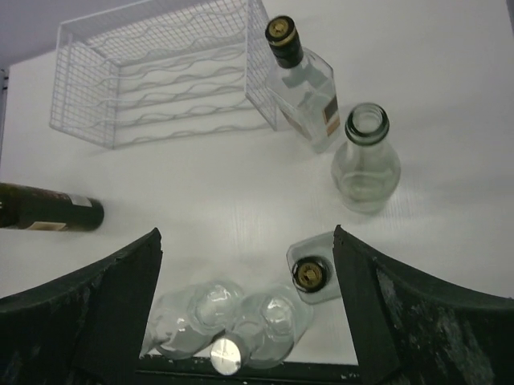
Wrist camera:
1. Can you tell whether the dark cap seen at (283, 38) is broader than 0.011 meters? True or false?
True.
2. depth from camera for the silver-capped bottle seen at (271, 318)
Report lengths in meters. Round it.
0.37 meters.
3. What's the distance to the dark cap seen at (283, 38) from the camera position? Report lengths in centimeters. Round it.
29 centimeters.
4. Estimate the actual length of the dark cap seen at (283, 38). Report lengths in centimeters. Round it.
5 centimeters.
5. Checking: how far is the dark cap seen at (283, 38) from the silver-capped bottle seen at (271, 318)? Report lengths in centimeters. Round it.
30 centimeters.
